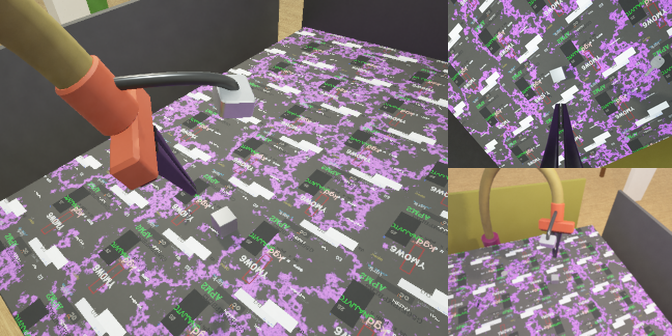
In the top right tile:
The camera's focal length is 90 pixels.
distance the key located at <655, 64> and the block located at <558, 74>
(Unit: meters) Answer in JSON.
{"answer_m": 0.237}
How far away from the viewer does the block located at <558, 74> sit? (Unit: meters) Answer in JSON.
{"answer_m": 0.231}
What's the depth of the key located at <655, 64> in this frame? (Unit: meters) Answer in JSON.
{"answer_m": 0.230}
Check whether the distance from the camera to the bolt located at <545, 95> exceeds 0.4 m. Answer in JSON.
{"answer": false}
Is point <486, 28> or point <532, 159> the nearer one? Answer in JSON.
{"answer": "point <486, 28>"}
Estimate the camera's range to point <517, 119>. (Unit: meters) Answer in JSON.
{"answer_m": 0.305}
